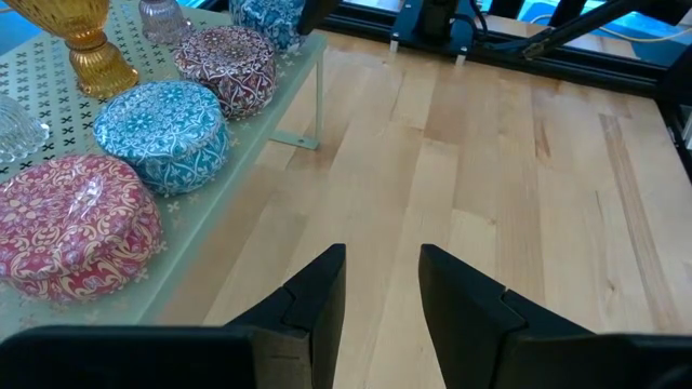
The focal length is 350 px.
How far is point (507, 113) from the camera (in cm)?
49.6
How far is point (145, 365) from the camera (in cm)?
3.6
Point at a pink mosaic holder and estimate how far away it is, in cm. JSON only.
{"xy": [80, 227], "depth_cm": 13.9}
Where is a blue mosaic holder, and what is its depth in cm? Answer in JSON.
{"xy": [159, 125], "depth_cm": 17.6}
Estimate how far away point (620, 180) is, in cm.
43.1
